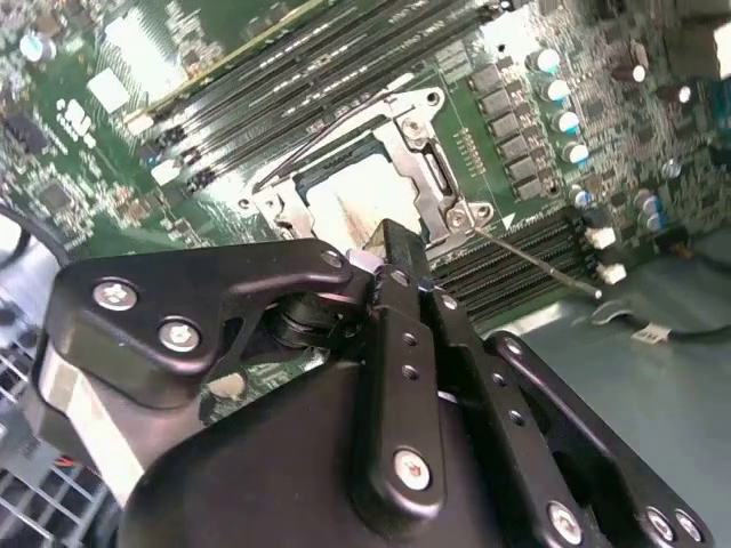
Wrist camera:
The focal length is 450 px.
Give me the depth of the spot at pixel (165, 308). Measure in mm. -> 72 mm
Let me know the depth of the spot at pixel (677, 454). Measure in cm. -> 15.0 cm
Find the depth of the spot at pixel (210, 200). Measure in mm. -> 208 mm
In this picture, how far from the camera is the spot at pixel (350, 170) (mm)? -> 195 mm
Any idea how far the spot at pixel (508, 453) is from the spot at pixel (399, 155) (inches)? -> 5.6 in
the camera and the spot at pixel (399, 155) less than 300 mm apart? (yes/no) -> yes
